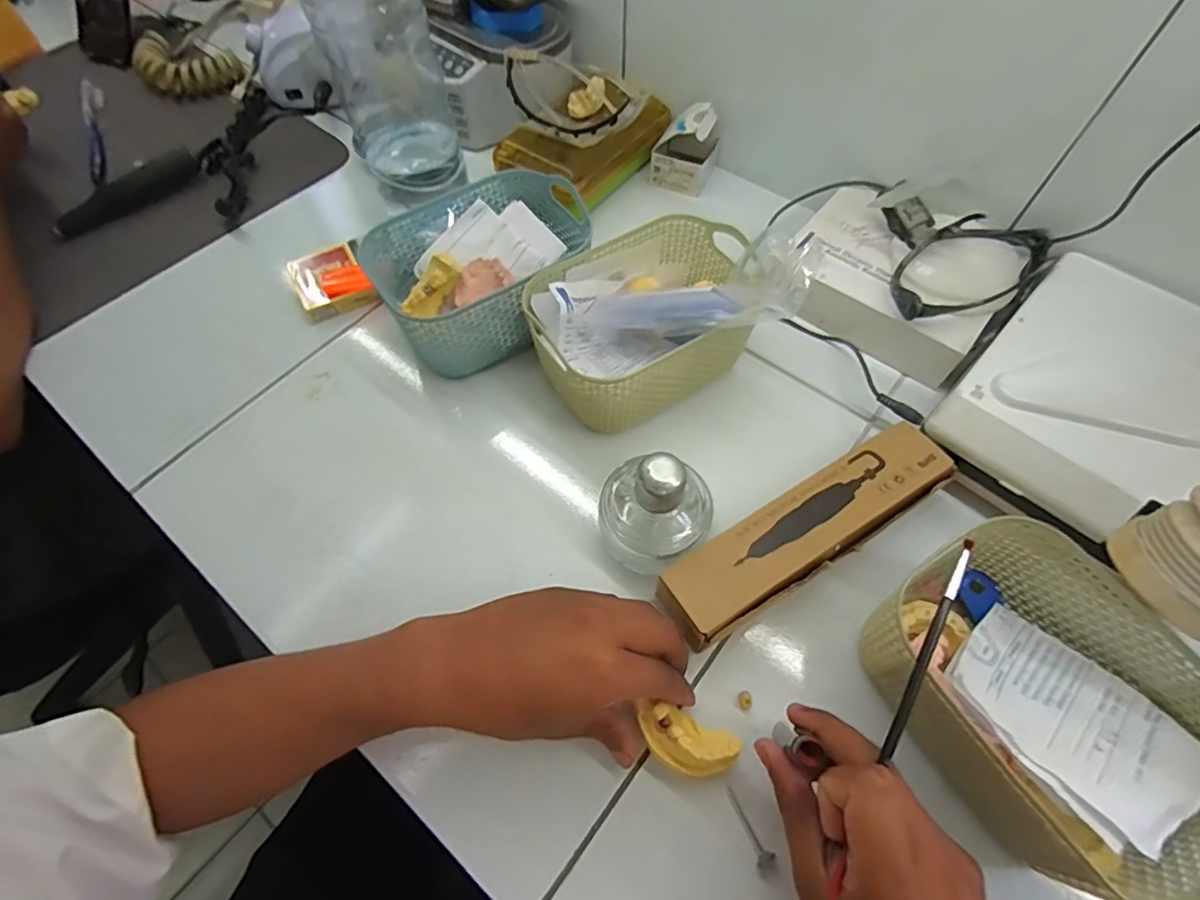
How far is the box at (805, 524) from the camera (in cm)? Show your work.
Edge pixels: (672, 619), (933, 442)
Real size ~ 21.1 cm
Apparent size = sqrt((933 - 672)**2 + (619 - 442)**2) = 315 px
Focal length ~ 560 px
Distance from the camera = focal length * real size / apparent size = 560 * 21.1 / 315 = 37.5 cm
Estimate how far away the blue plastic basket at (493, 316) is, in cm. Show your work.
Edge pixels: (391, 313), (588, 216)
Real size ~ 18.3 cm
Apparent size = sqrt((588 - 391)**2 + (313 - 216)**2) = 220 px
Distance from the camera = focal length * real size / apparent size = 560 * 18.3 / 220 = 46.6 cm
